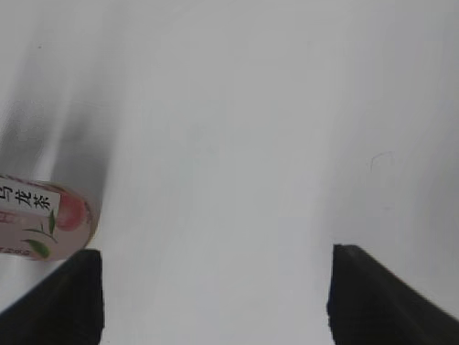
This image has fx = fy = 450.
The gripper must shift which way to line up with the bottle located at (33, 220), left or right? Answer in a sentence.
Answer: To center on the bottle located at (33, 220), the arm must translate left.
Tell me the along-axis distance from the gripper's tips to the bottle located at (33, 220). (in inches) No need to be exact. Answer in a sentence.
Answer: Along where the gripper points, the separation between its tips and the bottle located at (33, 220) is 8 in.
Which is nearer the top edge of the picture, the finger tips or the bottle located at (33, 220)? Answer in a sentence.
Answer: The bottle located at (33, 220) is closer to the top edge than the finger tips.
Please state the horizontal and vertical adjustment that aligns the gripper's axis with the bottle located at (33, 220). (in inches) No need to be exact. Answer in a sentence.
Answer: The alignment correction needed for the bottle located at (33, 220) in the end effector's frame is 5 in left and 4 in down.
